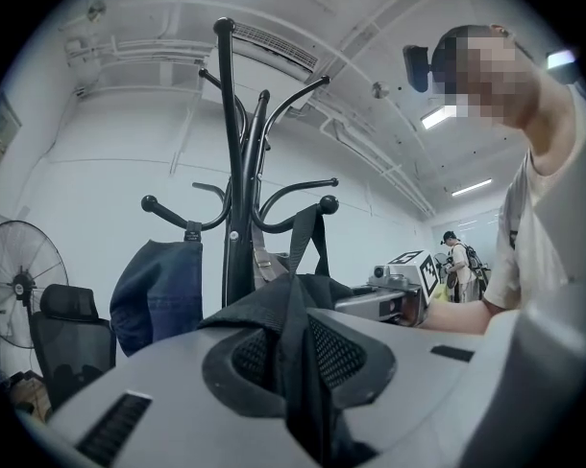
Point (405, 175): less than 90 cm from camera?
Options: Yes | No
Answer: No
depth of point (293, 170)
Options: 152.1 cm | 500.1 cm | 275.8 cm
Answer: 152.1 cm
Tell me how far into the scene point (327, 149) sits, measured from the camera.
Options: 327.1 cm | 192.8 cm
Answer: 192.8 cm
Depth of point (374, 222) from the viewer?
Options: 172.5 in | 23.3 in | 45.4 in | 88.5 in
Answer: 88.5 in
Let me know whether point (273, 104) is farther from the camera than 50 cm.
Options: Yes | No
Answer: Yes
